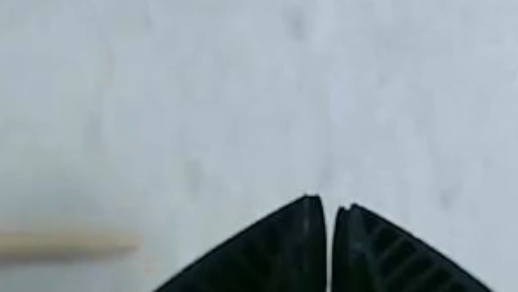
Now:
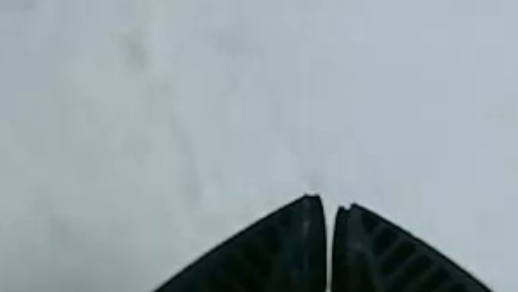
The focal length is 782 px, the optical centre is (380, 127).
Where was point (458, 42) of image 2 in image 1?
out of view
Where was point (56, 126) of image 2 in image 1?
[209, 75]
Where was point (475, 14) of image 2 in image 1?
out of view
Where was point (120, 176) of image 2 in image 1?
[261, 139]
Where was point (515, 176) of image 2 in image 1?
out of view
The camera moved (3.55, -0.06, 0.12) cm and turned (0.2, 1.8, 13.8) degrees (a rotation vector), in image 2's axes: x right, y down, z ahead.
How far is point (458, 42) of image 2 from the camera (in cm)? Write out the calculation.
Same point in image 1: out of view, so can't triangulate
Estimated depth ≈ 25.7 cm
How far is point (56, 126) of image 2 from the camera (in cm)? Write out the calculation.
Same point in image 1: (209, 75)
Lens distortion: small
Without the rotation = (209, 75) rotated by (-0.2, -1.8, -13.8) degrees = (176, 123)
Disparity in x = 176 - 56 = 120 px
Pixels from centre = 176 - 380 = -204 px
Depth = (focal length × move right - pixels from centre × move ahead) / disparity = (782 × 3.55 - (-204) × 0.12) / 120 = (2776.1 - (-24.48)) / 120 = 2800.58 / 120 = 23.3 cm
